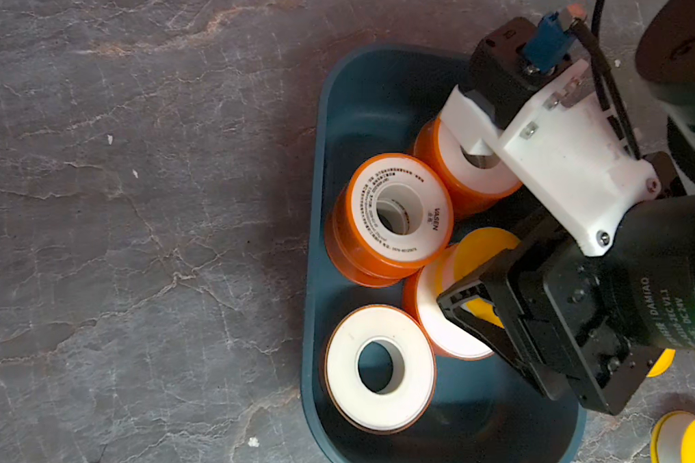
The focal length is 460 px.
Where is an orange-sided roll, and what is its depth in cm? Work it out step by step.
Position in the image: (477, 185)
Opposite edges: (434, 119), (492, 205)
Size in the image = sqrt((492 - 434)^2 + (205 - 119)^2) = 104 px
True size: about 6.4 cm
Depth = focal length * true size / size in the image = 460 * 6.4 / 104 = 28.3 cm
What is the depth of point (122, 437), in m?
0.277
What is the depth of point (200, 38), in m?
0.347
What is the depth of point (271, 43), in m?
0.356
